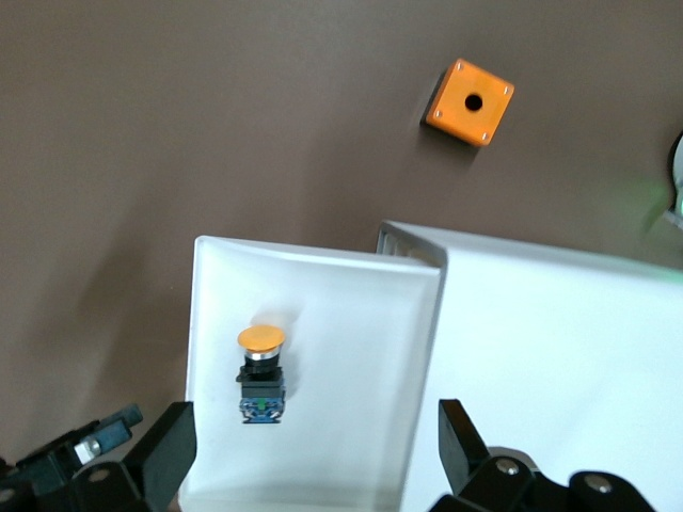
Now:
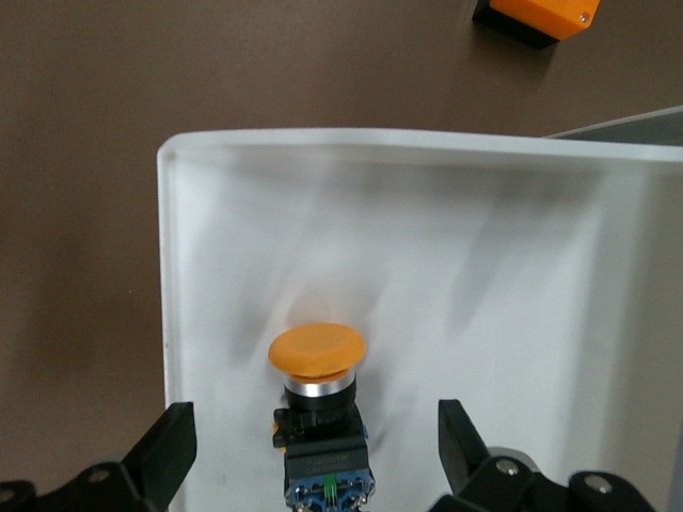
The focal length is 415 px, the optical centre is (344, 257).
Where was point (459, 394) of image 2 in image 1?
[339, 370]
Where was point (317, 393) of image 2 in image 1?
[258, 358]
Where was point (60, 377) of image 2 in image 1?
[122, 336]
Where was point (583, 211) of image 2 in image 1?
[411, 283]
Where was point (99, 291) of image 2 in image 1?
[152, 284]
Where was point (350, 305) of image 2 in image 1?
[283, 318]
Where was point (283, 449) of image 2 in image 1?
[240, 383]
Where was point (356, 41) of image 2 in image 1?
[336, 133]
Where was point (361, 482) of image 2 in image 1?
[276, 404]
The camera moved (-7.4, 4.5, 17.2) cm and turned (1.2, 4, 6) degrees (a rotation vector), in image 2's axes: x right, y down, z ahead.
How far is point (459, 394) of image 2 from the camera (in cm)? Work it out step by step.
In image 1: (339, 370)
Lens distortion: small
With the camera's turn undone = (339, 370) rotated by (-1.2, -4, -6) degrees = (322, 381)
Disparity in x = 322 − 459 = -137 px
Pixels from centre = 322 − 344 = -22 px
Depth = (focal length × move right − pixels from centre × move ahead) ÷ disparity = (415 × (-7.4) − (-22) × 17.2) ÷ (-137) = (-3071 − (-378.4)) ÷ (-137) = -2692.6 ÷ (-137) = 19.7 cm
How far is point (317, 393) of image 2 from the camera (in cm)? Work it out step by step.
In image 1: (258, 358)
Lens distortion: small
With the camera's turn undone = (258, 358) rotated by (-1.2, -4, -6) degrees = (239, 379)
Disparity in x = 239 − 317 = -78 px
Pixels from centre = 239 − 344 = -105 px
Depth = (focal length × move right − pixels from centre × move ahead) ÷ disparity = (415 × (-7.4) − (-105) × 17.2) ÷ (-78) = (-3071 − (-1806)) ÷ (-78) = -1265 ÷ (-78) = 16.2 cm
